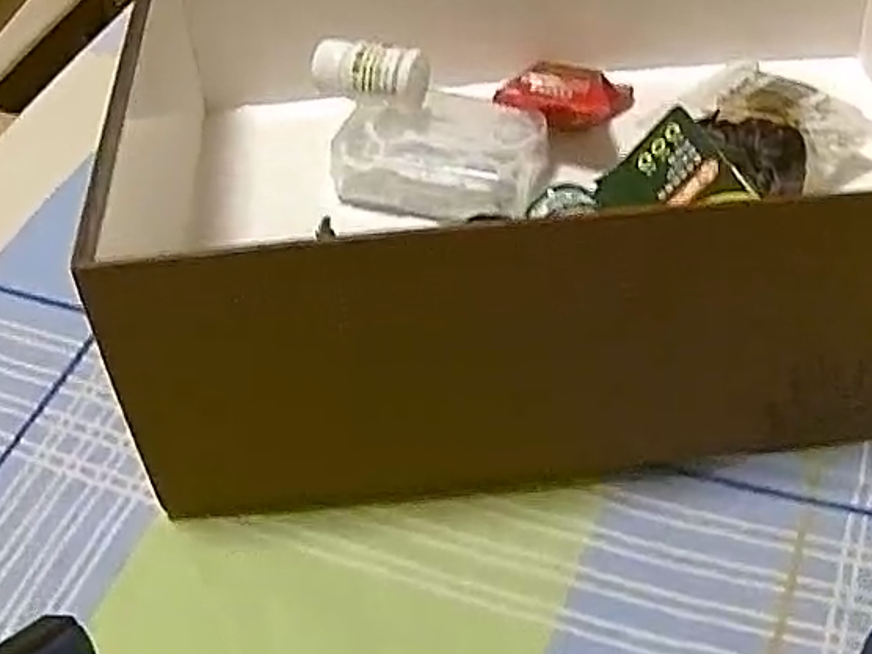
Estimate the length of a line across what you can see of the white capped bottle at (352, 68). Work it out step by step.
Actual span ≈ 5.3 cm
Opposite edges: (310, 65), (429, 76)
Apparent span = √((429 − 310)² + (76 − 65)²) = 120 px
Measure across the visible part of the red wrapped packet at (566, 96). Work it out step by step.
Actual span ≈ 4.6 cm
Opposite edges: (521, 73), (612, 119)
Apparent span = √((612 − 521)² + (119 − 73)²) = 102 px
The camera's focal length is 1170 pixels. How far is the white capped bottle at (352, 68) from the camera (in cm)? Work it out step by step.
Distance from the camera = focal length × actual span ÷ apparent span = 1170 × 5.3 ÷ 120 = 51.7 cm
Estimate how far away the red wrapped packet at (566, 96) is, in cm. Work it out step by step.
Distance from the camera = focal length × actual span ÷ apparent span = 1170 × 4.6 ÷ 102 = 52.8 cm
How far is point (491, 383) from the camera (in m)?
0.36
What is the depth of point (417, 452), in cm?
38.3
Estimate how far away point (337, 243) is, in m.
0.32
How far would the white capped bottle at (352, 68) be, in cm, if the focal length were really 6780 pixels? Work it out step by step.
Distance from the camera = focal length × actual span ÷ apparent span = 6780 × 5.3 ÷ 120 = 299.4 cm
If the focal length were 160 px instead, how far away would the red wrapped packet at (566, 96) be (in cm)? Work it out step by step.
Distance from the camera = focal length × actual span ÷ apparent span = 160 × 4.6 ÷ 102 = 7.2 cm
